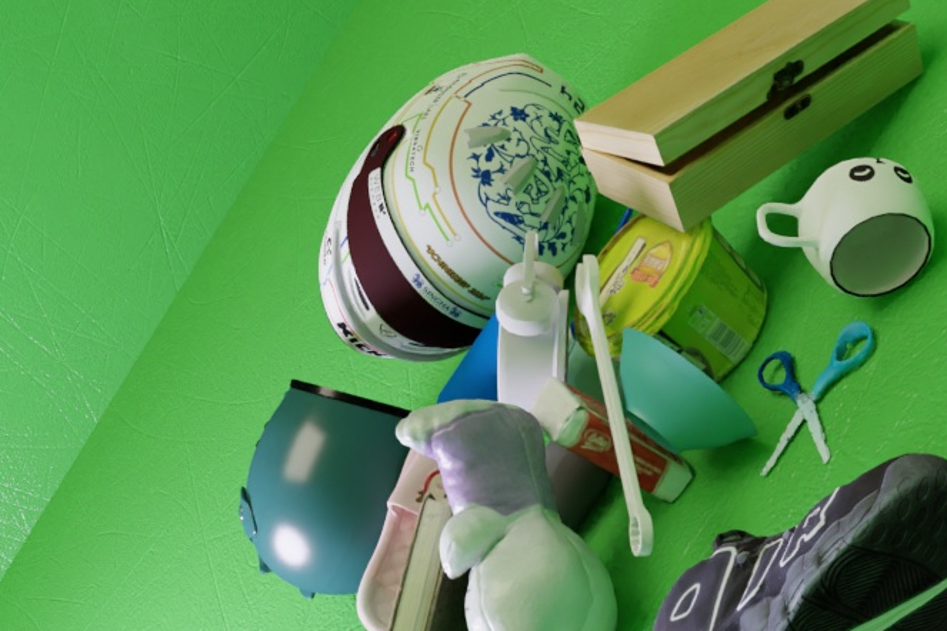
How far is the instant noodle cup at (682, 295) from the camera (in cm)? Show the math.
Edge pixels: (711, 221), (712, 378)
Physical size across the line of sight ≈ 12.4 cm
Size in pixels = √((712 - 711)² + (378 - 221)²) = 157 px
Focal length ≈ 1310 px
Depth = focal length × physical size / size in pixels = 1310 × 12.4 / 157 = 103.5 cm
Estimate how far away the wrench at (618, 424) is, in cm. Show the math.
Edge pixels: (582, 259), (644, 556)
Physical size across the line of sight ≈ 21.6 cm
Size in pixels = √((644 - 582)² + (556 - 259)²) = 303 px
Depth = focal length × physical size / size in pixels = 1310 × 21.6 / 303 = 93.4 cm
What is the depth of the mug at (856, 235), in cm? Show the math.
Edge pixels: (756, 226), (935, 227)
Physical size across the line of sight ≈ 12.3 cm
Size in pixels = √((935 - 756)² + (227 - 226)²) = 179 px
Depth = focal length × physical size / size in pixels = 1310 × 12.3 / 179 = 90.0 cm
